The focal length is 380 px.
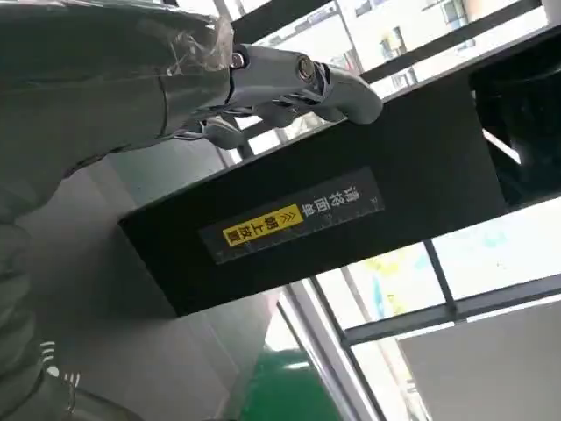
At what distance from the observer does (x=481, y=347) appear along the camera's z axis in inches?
93.68

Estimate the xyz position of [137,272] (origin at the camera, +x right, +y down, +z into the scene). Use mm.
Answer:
(-171, 74, 448)

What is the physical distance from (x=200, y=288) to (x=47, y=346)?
0.172 metres

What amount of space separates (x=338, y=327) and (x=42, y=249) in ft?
9.150

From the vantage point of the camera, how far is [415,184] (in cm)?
35.8

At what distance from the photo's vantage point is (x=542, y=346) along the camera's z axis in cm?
227.7

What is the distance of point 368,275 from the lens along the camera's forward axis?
276.5cm

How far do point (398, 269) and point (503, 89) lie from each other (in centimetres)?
249.5

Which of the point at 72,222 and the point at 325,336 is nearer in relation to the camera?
the point at 72,222

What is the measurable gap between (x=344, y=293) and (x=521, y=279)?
1189mm

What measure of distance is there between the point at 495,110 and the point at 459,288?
8.075 feet

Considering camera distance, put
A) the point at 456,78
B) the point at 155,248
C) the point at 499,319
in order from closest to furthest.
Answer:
the point at 456,78, the point at 155,248, the point at 499,319

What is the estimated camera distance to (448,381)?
249.7 centimetres

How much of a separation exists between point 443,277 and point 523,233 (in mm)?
552

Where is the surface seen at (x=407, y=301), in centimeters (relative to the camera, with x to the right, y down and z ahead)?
(91.2, 65.4, 267.9)

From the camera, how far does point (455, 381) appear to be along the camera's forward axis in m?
2.484

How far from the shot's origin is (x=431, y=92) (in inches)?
12.91

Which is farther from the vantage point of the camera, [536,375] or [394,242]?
[536,375]

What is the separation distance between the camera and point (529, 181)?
1.101 feet

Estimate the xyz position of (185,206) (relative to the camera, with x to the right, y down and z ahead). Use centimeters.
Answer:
(-10.6, -0.4, 41.8)

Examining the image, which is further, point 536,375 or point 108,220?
point 536,375

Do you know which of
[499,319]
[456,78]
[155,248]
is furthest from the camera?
[499,319]

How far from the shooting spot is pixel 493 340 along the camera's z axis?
2.350 metres
